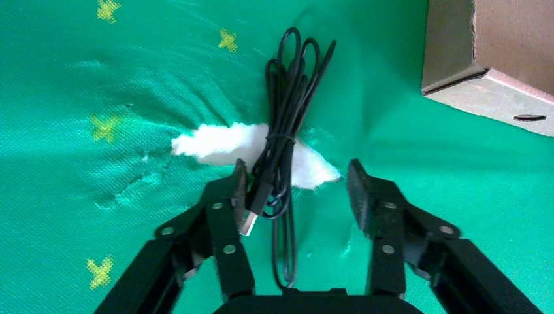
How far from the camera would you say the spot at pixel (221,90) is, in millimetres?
178 mm
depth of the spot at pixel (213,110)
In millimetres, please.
176 mm
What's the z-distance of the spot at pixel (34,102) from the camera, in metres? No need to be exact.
0.15 m
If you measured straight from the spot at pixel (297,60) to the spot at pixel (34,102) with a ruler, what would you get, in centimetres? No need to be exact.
15 cm
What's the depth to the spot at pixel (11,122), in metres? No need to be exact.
0.15 m
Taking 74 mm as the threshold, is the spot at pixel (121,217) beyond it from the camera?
Yes
